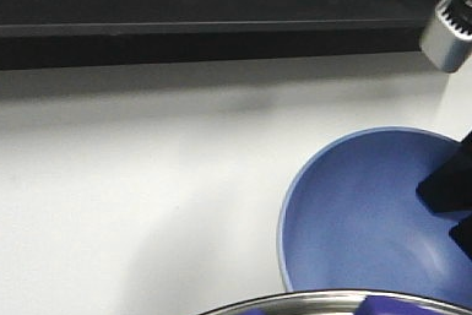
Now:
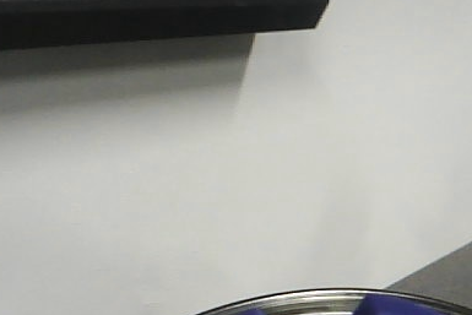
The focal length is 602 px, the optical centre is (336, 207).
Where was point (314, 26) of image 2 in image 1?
out of view
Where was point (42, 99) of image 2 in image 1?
[302, 98]
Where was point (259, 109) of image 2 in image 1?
[456, 116]
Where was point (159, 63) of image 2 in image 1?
[384, 74]
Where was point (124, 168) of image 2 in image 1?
hidden
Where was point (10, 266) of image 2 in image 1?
[268, 220]
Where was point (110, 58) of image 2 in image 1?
[350, 69]
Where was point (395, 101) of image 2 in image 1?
out of view
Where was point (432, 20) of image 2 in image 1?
out of view
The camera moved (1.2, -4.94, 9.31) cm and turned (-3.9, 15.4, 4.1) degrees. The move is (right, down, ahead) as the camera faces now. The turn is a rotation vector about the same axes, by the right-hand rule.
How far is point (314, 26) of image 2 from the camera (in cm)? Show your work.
In image 1: out of view, so can't triangulate
Estimated depth: about 40.4 cm
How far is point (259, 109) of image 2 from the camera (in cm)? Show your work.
In image 1: (456, 116)
Lens distortion: small
Without the rotation = (456, 116) rotated by (3.9, -15.4, -4.1) degrees = (285, 73)
Disparity in y = 73 - 109 = -36 px
Pixels from centre = 73 - 207 = -134 px
Depth = (focal length * move down - pixels from centre * move ahead) / disparity = (602 * (-4.94) - (-134) * 9.31) / (-36) = (-2973.88 - (-1247.54)) / (-36) = -1726.34 / (-36) = 48.0 cm
